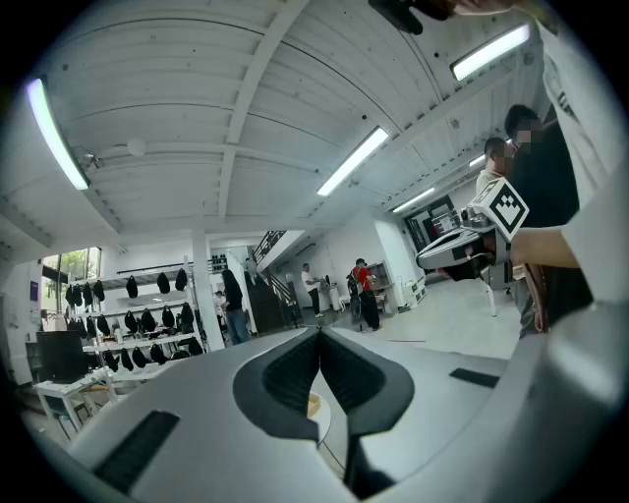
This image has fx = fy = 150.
- Check the photo: how much farther is the spot at pixel (213,213) than the spot at pixel (204,134) (m)? Just the number.
= 1.29
- How far are the spot at pixel (411,304) and the spot at pixel (213,213) from each other (m)? Just the number.
= 4.74
- i need the depth for the spot at pixel (404,193)
(Unit: m) Just the number.
= 3.57
- is the camera less than 3 metres away from the spot at pixel (416,340)
= yes
- which one is more distant the spot at pixel (301,201) or the spot at pixel (200,191)
= spot at pixel (301,201)
- What's the depth of the spot at pixel (411,304) in this frame (m)? Just the number.
= 3.20
- Not the pixel distance, the real one: how far is the spot at pixel (200,191) from the spot at pixel (404,193) (m)? Just the number.
= 4.53
